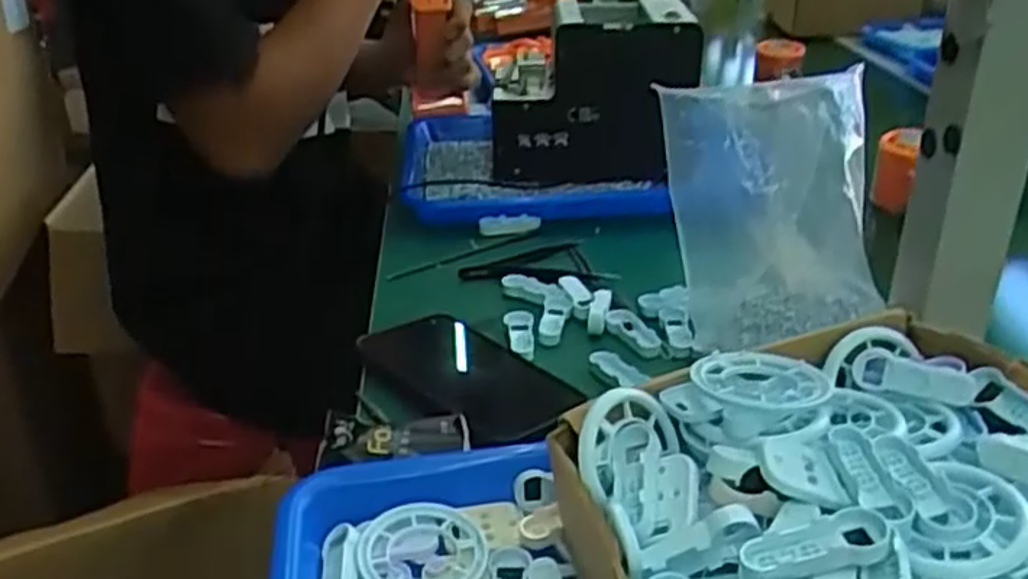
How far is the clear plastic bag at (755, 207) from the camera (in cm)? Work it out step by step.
Edges: (758, 83), (787, 338)
Real span ≈ 14.8 cm
Span in the image = sqrt((787 - 758)^2 + (338 - 83)^2) = 257 px
Focal length ≈ 920 px
Distance from the camera = focal length * real span / span in the image = 920 * 14.8 / 257 = 53.0 cm
